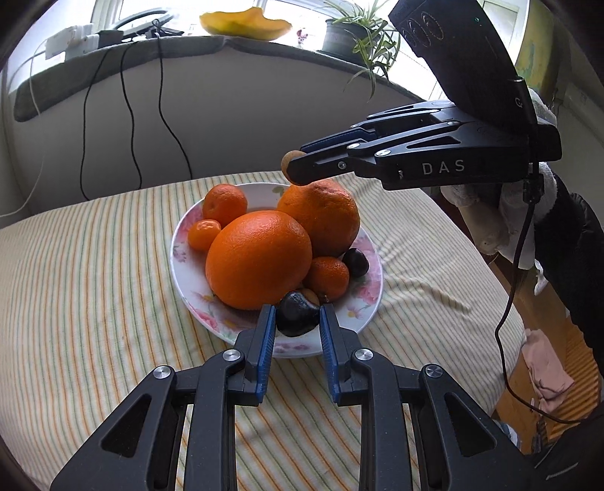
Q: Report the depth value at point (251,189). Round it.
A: 24 centimeters.
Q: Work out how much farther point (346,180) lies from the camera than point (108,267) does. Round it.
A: 19 centimeters.
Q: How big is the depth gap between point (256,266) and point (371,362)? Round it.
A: 6 centimeters.
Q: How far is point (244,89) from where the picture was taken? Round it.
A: 34 centimeters.
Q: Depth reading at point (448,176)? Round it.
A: 9 centimeters.
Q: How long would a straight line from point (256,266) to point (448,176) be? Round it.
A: 12 centimeters.
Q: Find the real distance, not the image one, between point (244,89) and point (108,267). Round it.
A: 37 centimeters.
